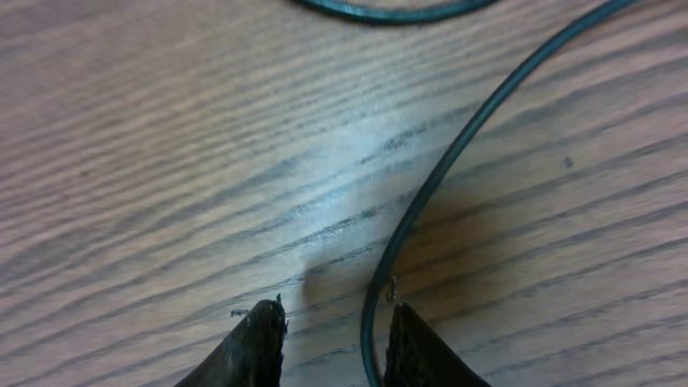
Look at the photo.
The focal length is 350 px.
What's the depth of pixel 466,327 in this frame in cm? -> 11.3
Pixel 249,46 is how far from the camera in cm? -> 12.7
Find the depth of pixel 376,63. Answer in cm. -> 12.0
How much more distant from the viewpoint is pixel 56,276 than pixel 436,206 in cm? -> 2.2
